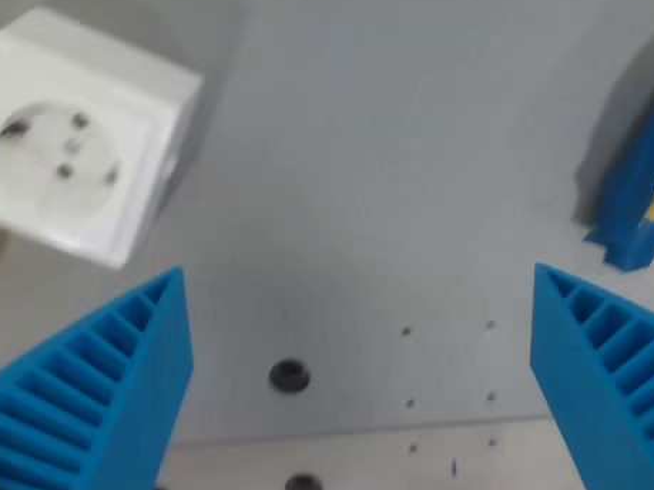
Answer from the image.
### Please report the distance between the lens and the spot at <10, 279>. Report lengths in centimetres.
36.2

### Please report the distance between the lens and the spot at <251, 104>. Report lengths in centimetres.
33.1

### Please report the distance between the lens and the spot at <252, 465>. Report lengths in centimetres.
39.6

### Please report the distance between the lens and the spot at <440, 429>. Report lengths in centimetres.
38.7

### Please report the distance between the lens and the spot at <86, 215>. Report lengths in centimetres.
29.7

### Please report the distance between the lens and the spot at <244, 284>. Report lengths in centimetres.
36.1

### Estimate, in the real 3D scene, the distance from the spot at <251, 104> to the spot at <10, 279>. Report lengths in centimetres.
12.6

